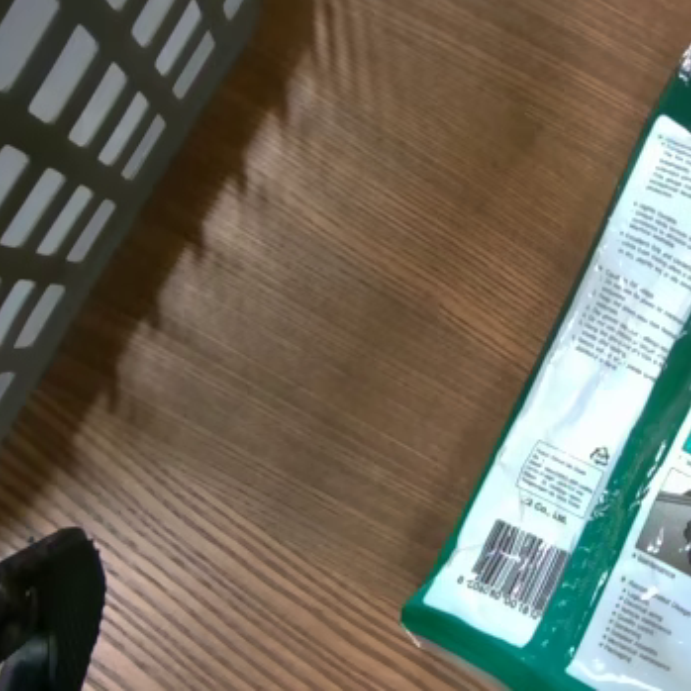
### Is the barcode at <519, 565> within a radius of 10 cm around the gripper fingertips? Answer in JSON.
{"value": false}

